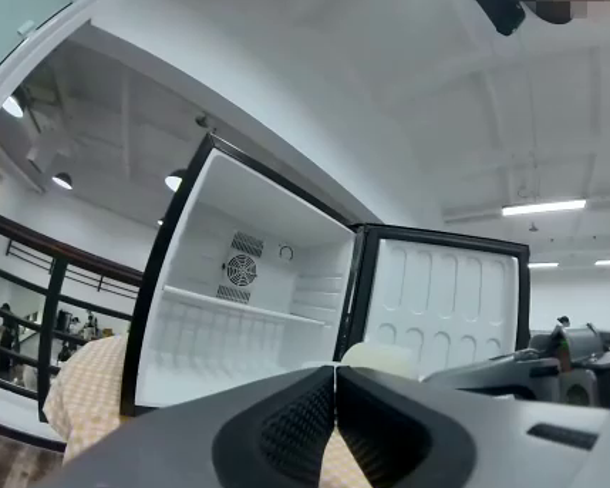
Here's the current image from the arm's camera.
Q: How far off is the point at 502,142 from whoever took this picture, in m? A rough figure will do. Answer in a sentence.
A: The point at 502,142 appears at a camera distance of 2.17 meters.
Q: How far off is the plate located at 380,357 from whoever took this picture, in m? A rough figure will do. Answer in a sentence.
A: The plate located at 380,357 appears at a camera distance of 0.14 meters.
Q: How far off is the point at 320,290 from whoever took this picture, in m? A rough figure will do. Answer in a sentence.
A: The point at 320,290 appears at a camera distance of 0.55 meters.
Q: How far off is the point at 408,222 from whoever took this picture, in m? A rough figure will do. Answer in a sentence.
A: The point at 408,222 appears at a camera distance of 2.96 meters.
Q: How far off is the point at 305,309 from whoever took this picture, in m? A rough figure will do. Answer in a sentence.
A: The point at 305,309 appears at a camera distance of 0.57 meters.
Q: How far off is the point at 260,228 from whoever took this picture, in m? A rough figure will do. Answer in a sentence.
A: The point at 260,228 appears at a camera distance of 0.61 meters.
